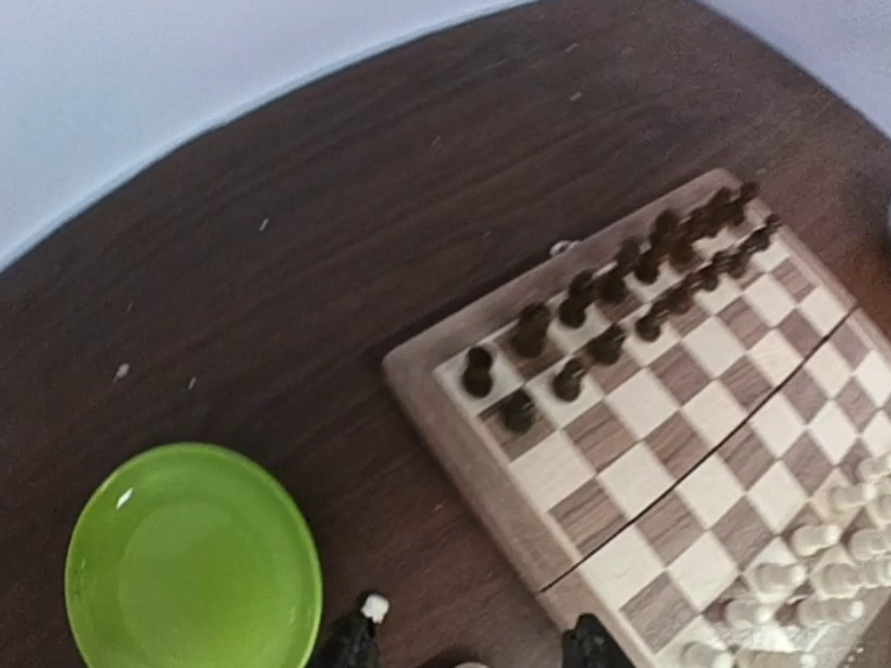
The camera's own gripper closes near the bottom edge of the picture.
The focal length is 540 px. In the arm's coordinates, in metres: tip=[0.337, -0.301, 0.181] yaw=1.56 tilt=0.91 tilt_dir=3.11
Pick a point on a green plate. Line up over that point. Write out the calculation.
Green plate: at (193, 591)
Where the gripper would land: (460, 629)
Offset right in the image ≈ -0.139 m
Offset up in the image ≈ 0.007 m
Image right, in the arm's axes = (cos(yaw), sin(yaw)) = (cos(1.56), sin(1.56)) = (0.011, 1.000)
Image up, in the arm's axes = (-sin(yaw), cos(yaw)) = (-1.000, 0.011)
Move = offset right × image right + offset up × image up = -0.139 × (0.011, 1.000) + 0.007 × (-1.000, 0.011) = (-0.009, -0.139) m
Target = tip + move = (0.337, -0.301) + (-0.009, -0.139) = (0.328, -0.440) m
Distance to move = √((-0.009)² + (-0.139)²) = 0.139 m
Lined up already (within 0.02 m)? 0.139 ≥ 0.02, so no
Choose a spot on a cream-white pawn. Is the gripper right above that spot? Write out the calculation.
Cream-white pawn: at (763, 665)
Where the gripper would land: (460, 629)
Offset right in the image ≈ 0.145 m
Offset up in the image ≈ -0.029 m
Image right, in the arm's axes = (cos(yaw), sin(yaw)) = (cos(1.56), sin(1.56)) = (0.011, 1.000)
Image up, in the arm's axes = (-sin(yaw), cos(yaw)) = (-1.000, 0.011)
Move = offset right × image right + offset up × image up = 0.145 × (0.011, 1.000) + (-0.029) × (-1.000, 0.011) = (0.031, 0.145) m
Target = tip + move = (0.337, -0.301) + (0.031, 0.145) = (0.368, -0.156) m
Distance to move = √(0.031² + 0.145²) = 0.148 m
Lined up (within 0.02 m)? 0.148 ≥ 0.02, so no
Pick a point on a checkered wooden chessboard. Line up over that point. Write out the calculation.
Checkered wooden chessboard: at (635, 505)
Where the gripper would land: (460, 629)
Offset right in the image ≈ 0.084 m
Offset up in the image ≈ 0.058 m
Image right, in the arm's axes = (cos(yaw), sin(yaw)) = (cos(1.56), sin(1.56)) = (0.011, 1.000)
Image up, in the arm's axes = (-sin(yaw), cos(yaw)) = (-1.000, 0.011)
Move = offset right × image right + offset up × image up = 0.084 × (0.011, 1.000) + 0.058 × (-1.000, 0.011) = (-0.057, 0.085) m
Target = tip + move = (0.337, -0.301) + (-0.057, 0.085) = (0.280, -0.216) m
Distance to move = √((-0.057)² + 0.085²) = 0.102 m
Lined up already (within 0.02 m)? 0.102 ≥ 0.02, so no
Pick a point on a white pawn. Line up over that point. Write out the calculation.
White pawn: at (705, 660)
Where the gripper would land: (460, 629)
Offset right in the image ≈ 0.117 m
Offset up in the image ≈ -0.022 m
Image right, in the arm's axes = (cos(yaw), sin(yaw)) = (cos(1.56), sin(1.56)) = (0.011, 1.000)
Image up, in the arm's axes = (-sin(yaw), cos(yaw)) = (-1.000, 0.011)
Move = offset right × image right + offset up × image up = 0.117 × (0.011, 1.000) + (-0.022) × (-1.000, 0.011) = (0.023, 0.117) m
Target = tip + move = (0.337, -0.301) + (0.023, 0.117) = (0.360, -0.184) m
Distance to move = √(0.023² + 0.117²) = 0.119 m
Lined up already (within 0.02 m)? 0.119 ≥ 0.02, so no
